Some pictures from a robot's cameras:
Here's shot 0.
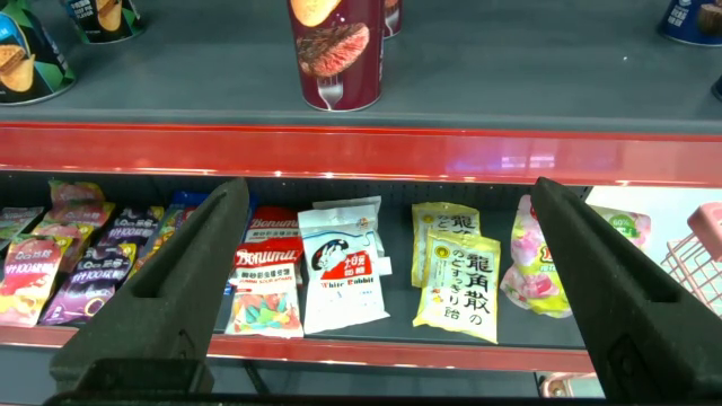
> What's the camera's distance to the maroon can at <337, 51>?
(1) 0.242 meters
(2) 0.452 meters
(1) 0.242 meters
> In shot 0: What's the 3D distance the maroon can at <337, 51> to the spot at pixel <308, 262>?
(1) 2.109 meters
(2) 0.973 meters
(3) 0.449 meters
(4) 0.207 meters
(3) 0.449 meters
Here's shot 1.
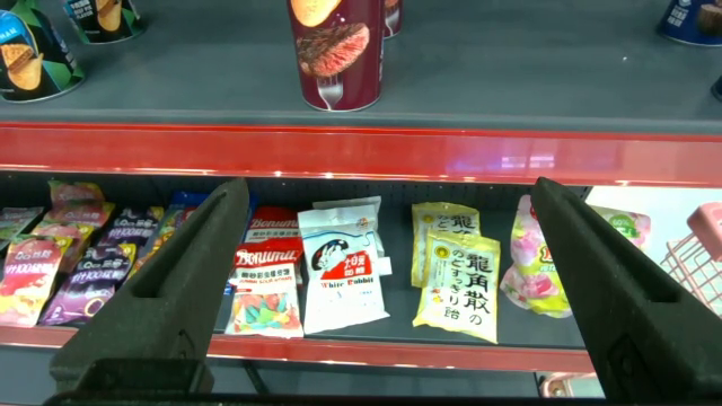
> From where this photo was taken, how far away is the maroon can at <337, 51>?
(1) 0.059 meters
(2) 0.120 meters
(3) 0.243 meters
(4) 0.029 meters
(3) 0.243 meters
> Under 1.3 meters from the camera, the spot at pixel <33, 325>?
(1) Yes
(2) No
(1) Yes
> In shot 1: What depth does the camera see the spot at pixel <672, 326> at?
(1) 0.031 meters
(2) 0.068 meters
(2) 0.068 meters
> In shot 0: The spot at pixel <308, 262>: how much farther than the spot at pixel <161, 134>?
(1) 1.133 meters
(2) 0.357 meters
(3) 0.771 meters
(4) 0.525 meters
(2) 0.357 meters
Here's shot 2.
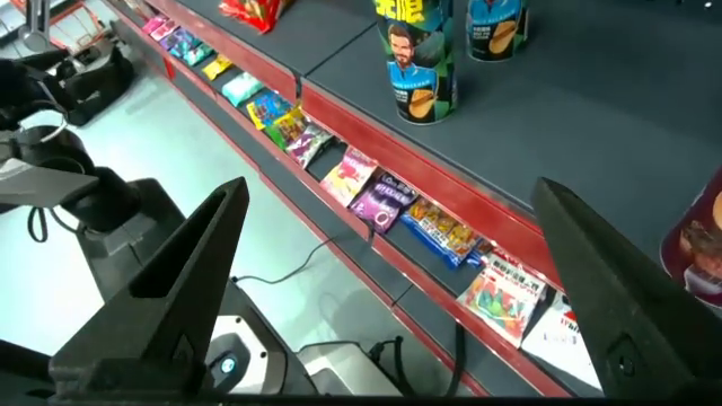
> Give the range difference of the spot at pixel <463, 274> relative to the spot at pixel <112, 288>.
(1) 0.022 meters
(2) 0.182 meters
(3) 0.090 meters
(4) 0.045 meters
(2) 0.182 meters
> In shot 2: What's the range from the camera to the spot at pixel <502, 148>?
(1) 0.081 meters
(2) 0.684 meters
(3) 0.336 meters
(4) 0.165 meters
(3) 0.336 meters
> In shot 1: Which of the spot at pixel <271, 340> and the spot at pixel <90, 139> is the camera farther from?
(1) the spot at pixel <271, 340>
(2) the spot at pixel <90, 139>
(1) the spot at pixel <271, 340>
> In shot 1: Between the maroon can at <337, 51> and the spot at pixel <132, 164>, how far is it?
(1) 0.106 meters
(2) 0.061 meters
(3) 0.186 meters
(3) 0.186 meters
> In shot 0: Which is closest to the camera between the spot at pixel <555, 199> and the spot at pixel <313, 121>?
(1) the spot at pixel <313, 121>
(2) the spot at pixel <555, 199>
(2) the spot at pixel <555, 199>
